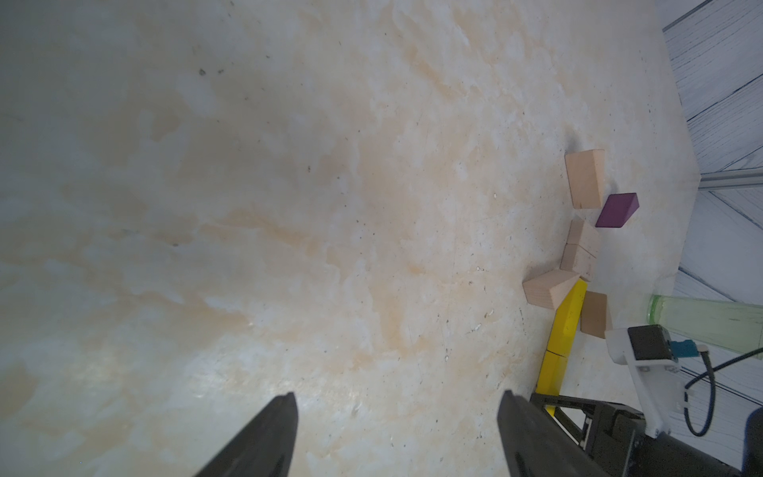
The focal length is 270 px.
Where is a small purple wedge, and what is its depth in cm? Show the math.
Location: (618, 209)
Opposite edges: (611, 228), (627, 192)
Apparent size = √((627 - 611)² + (228 - 192)²) = 39 px
True size ≈ 5.3 cm
Distance from the camera = focal length × true size / apparent size = 270 × 5.3 / 39 = 36.7 cm
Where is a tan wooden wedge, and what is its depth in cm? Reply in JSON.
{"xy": [547, 289], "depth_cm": 26.2}
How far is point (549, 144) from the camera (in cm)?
28.2
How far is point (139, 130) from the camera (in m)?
0.114
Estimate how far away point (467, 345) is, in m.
0.242
